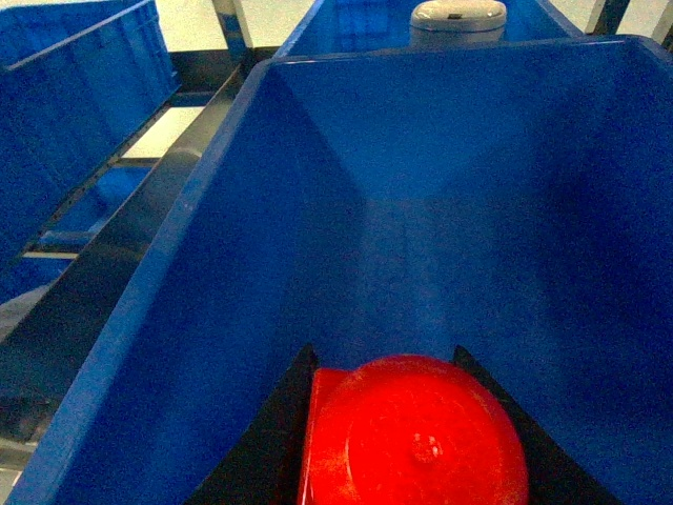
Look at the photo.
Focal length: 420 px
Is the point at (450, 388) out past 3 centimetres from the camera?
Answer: Yes
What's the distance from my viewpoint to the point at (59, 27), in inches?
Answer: 33.3 inches
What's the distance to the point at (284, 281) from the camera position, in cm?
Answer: 41.8 centimetres
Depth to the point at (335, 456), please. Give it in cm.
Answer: 6.2 centimetres
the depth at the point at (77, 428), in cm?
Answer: 16.1 centimetres
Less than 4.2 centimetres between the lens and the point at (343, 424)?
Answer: No
